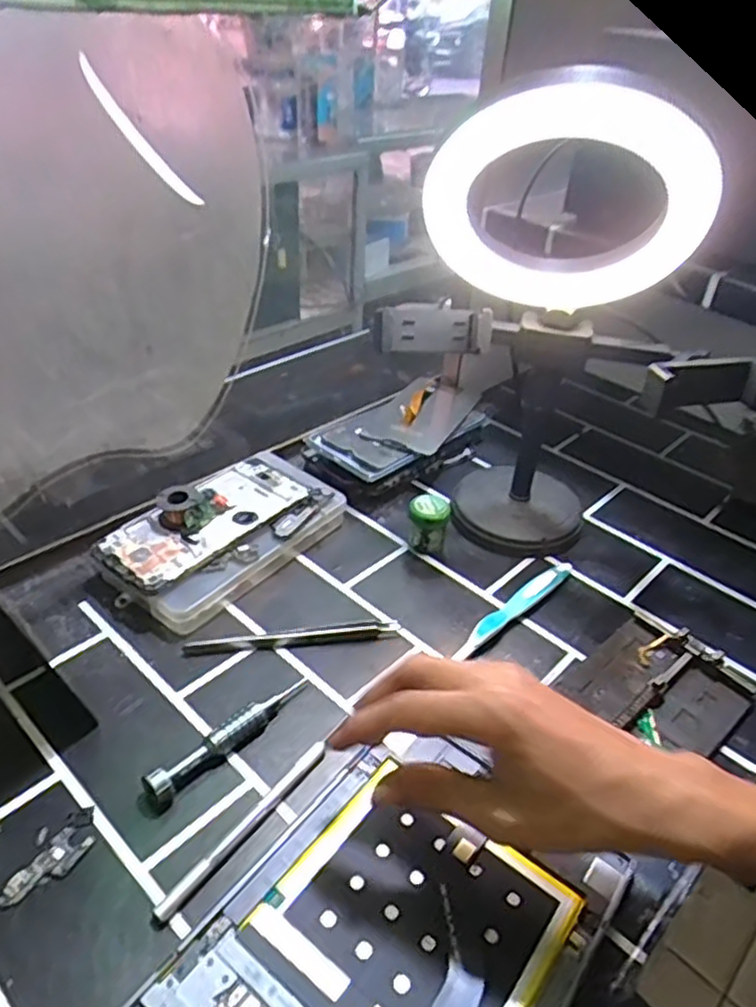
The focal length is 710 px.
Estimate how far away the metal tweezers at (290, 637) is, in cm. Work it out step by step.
Edges: (182, 652), (400, 627)
Physical size parallel to the image plane ≈ 14.4 cm
Size in the image = √((400 - 182)² + (652 - 627)²) = 219 px
Depth = focal length × physical size / size in the image = 710 × 14.4 / 219 = 46.7 cm
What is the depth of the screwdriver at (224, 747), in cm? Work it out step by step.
Edges: (146, 803), (303, 677)
Physical size parallel to the image plane ≈ 11.3 cm
Size in the image = √((303 - 146)² + (803 - 677)²) = 201 px
Depth = focal length × physical size / size in the image = 710 × 11.3 / 201 = 39.9 cm
